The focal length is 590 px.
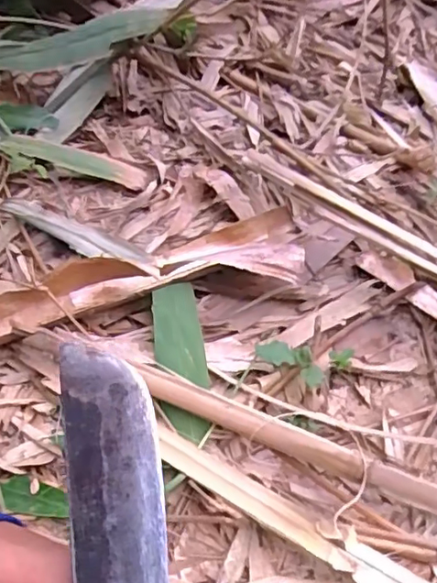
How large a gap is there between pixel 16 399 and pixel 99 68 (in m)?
0.52

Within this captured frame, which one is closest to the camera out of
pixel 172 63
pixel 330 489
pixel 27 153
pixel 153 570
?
pixel 153 570

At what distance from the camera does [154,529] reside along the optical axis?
0.22 metres

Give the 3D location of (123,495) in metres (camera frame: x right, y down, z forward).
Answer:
(-0.038, 0.081, 0.224)

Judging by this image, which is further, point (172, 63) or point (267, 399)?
point (172, 63)

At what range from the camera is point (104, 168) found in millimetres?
805

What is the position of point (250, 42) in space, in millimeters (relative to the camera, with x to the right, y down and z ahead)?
(51, -423, 1046)

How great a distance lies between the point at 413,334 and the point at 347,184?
22.3 cm

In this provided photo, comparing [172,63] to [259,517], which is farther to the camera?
[172,63]

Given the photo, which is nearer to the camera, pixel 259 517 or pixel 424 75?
pixel 259 517

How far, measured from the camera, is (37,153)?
32.00 inches

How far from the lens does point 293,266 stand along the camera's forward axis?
67.2 cm

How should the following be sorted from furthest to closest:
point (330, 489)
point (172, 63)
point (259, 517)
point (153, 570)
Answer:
point (172, 63) → point (330, 489) → point (259, 517) → point (153, 570)

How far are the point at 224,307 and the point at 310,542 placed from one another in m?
0.29

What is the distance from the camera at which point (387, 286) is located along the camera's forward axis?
72.4cm

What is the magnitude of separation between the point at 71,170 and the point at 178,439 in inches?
17.07

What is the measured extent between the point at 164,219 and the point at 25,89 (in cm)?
34.9

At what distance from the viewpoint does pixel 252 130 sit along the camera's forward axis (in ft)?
2.84

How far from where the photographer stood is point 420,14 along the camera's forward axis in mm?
1101

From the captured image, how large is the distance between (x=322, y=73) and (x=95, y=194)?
0.41 metres

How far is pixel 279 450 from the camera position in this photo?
1.915 ft

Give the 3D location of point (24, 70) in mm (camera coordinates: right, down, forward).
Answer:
(-295, -332, 884)

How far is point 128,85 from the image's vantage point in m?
0.94
